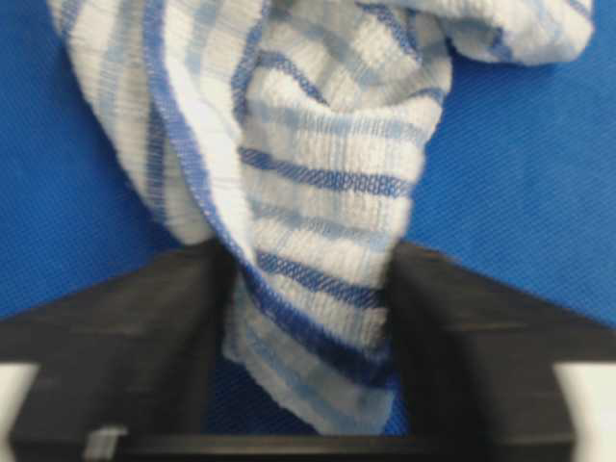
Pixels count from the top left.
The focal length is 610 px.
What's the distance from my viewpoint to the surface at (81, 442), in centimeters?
Estimated at 8.2 centimeters.

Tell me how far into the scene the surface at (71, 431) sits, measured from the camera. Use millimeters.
The surface at (71, 431) sits about 82 millimeters away.

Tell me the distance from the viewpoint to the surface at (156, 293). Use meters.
Somewhere near 0.113 meters.

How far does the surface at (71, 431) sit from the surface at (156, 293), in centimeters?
Roughly 3.4 centimeters in a straight line.

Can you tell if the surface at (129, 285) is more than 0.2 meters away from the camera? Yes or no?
no

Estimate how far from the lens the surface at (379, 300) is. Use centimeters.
13.1 centimeters.

